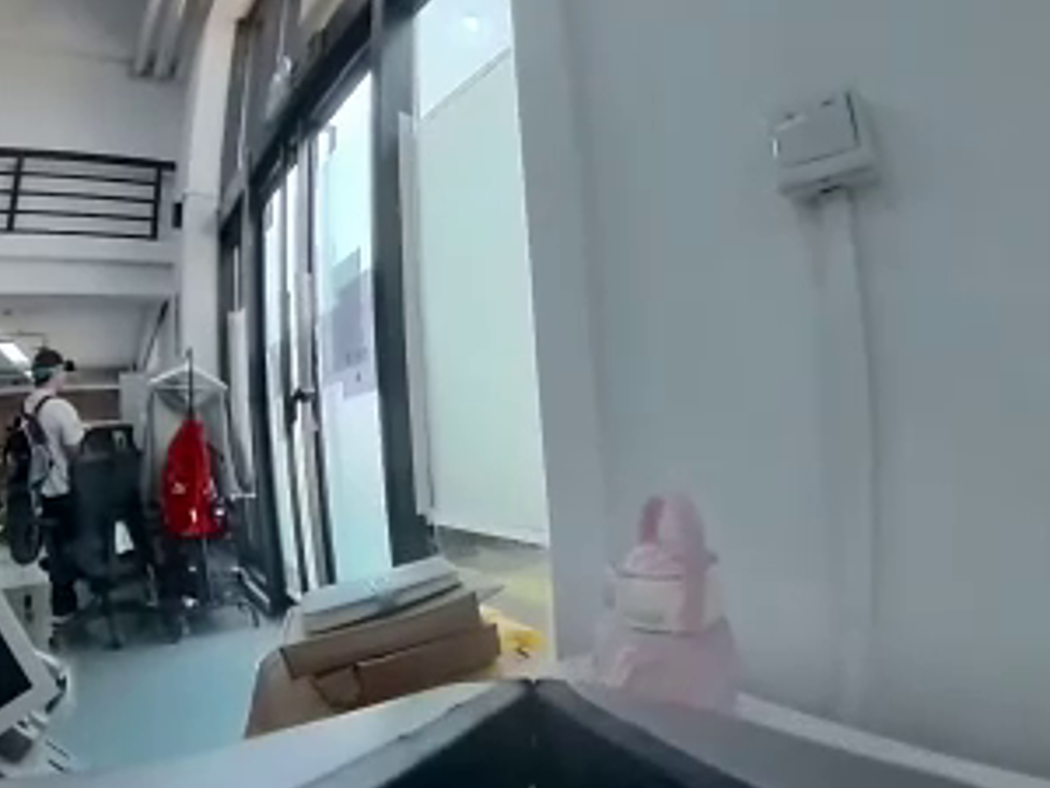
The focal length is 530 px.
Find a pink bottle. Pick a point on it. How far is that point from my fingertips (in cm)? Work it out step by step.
Where the fingertips would meet: pixel (512, 666), depth ≈ 10.7 cm
Pink bottle: pixel (666, 646), depth ≈ 33.1 cm
Forward = object depth - fingertip depth = 33.1 - 10.7 = 22.4 cm
Right of the fingertips ≈ 8.7 cm
Down from the fingertips ≈ 9.9 cm
Total distance = √(forward² + right² + down²) = √(22.4² + 8.7² + 9.9²) = 26.0 cm
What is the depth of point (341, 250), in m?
1.824
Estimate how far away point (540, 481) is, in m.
1.181
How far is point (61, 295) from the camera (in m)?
3.197
